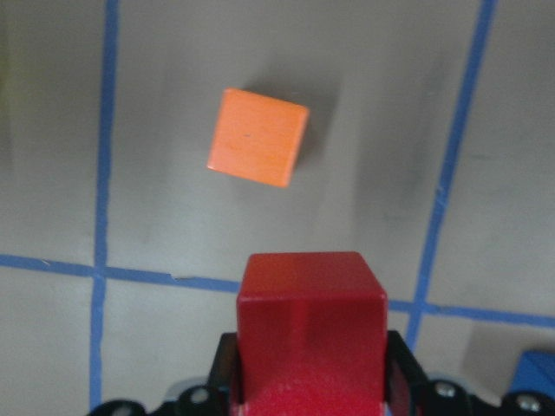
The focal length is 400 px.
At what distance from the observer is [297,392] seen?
13.5cm

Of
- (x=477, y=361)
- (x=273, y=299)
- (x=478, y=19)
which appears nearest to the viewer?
(x=273, y=299)

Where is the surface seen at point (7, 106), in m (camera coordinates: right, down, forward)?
(-0.191, -0.072, 0.282)

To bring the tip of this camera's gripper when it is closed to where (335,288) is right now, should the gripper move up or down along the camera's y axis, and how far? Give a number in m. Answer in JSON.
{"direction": "up", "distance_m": 0.031}

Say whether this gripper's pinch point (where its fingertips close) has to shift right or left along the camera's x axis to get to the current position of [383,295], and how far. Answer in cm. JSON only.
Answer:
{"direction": "right", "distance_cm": 2.2}

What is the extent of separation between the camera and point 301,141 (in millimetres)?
282

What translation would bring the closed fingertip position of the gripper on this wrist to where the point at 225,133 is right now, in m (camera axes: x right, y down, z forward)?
(-0.043, -0.101, 0.073)

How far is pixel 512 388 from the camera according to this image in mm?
319

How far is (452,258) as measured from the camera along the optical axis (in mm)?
299

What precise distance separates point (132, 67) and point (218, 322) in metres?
0.198

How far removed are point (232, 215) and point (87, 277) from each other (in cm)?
12.4

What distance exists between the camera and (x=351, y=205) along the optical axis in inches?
11.49

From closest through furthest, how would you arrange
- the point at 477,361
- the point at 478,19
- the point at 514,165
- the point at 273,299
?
the point at 273,299, the point at 478,19, the point at 514,165, the point at 477,361

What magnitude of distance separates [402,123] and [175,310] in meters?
0.219

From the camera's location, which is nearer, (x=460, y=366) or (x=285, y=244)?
(x=285, y=244)

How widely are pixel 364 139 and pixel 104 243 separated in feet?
0.675

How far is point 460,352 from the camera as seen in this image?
1.040 ft

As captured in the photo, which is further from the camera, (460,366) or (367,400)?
(460,366)

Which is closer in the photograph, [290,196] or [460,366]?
[290,196]

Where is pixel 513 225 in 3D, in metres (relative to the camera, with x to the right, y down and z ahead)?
(0.170, 0.013, 0.292)

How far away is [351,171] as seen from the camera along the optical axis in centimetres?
28.6

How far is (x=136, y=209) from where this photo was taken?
29.7 cm

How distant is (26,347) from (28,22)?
0.812 ft

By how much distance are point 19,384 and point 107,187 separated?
0.190 metres

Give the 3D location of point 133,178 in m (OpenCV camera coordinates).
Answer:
(-0.105, -0.021, 0.291)

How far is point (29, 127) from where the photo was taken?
0.285m

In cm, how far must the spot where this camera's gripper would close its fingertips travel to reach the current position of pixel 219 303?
16.4
